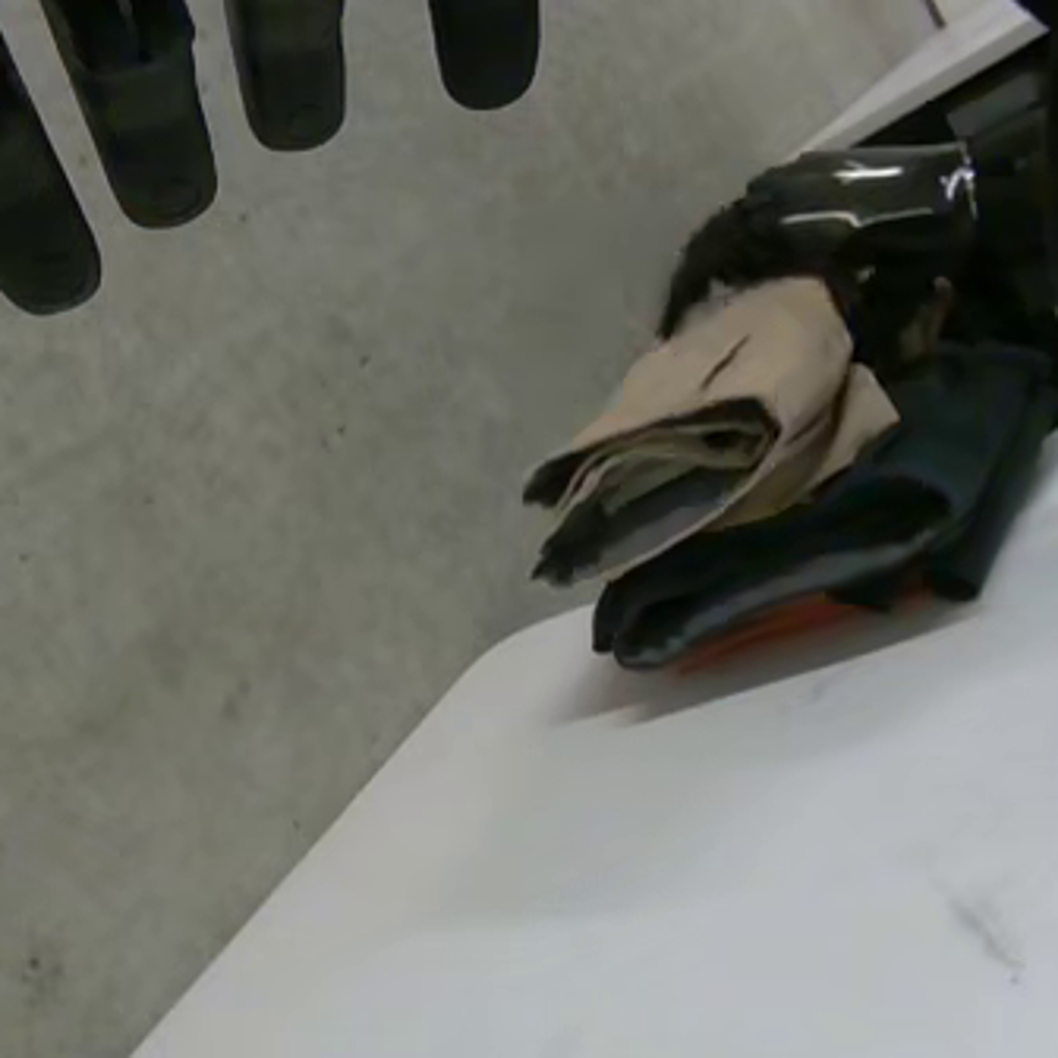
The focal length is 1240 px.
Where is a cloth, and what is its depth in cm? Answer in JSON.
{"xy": [744, 410], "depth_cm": 56.9}
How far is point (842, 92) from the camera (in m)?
1.99
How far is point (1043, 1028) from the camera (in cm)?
33.7
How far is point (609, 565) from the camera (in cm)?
64.5
